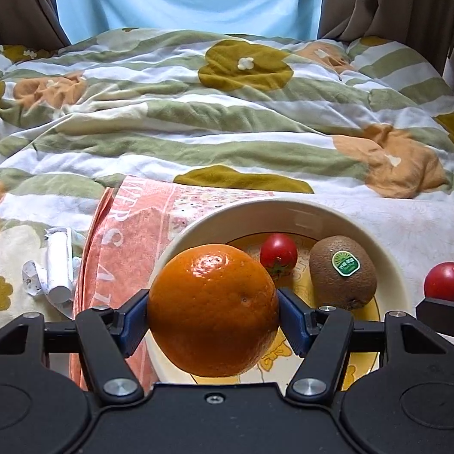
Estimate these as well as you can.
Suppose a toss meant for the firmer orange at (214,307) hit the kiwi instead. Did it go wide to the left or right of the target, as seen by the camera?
right
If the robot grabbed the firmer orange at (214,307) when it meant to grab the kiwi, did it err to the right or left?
left
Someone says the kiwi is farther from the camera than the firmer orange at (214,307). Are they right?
yes
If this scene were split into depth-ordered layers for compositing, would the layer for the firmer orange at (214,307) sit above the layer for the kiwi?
yes
